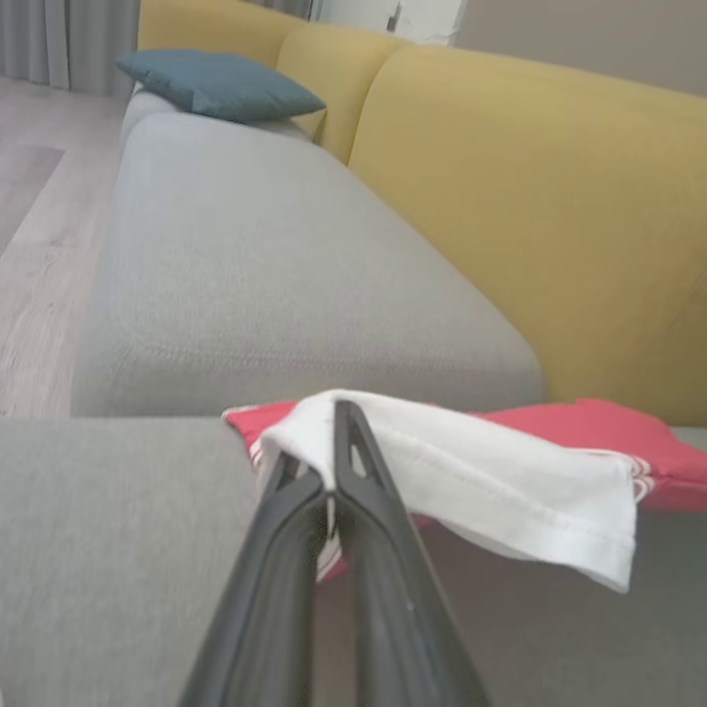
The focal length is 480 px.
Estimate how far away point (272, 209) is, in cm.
73.0
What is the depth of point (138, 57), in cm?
141.5
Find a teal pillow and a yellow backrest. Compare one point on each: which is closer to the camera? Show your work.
Teal pillow: at (218, 82), depth ≈ 132.0 cm
Yellow backrest: at (582, 217), depth ≈ 63.8 cm
Compare the depths: 63.8 < 132.0
Closer: yellow backrest
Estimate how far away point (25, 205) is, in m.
1.37
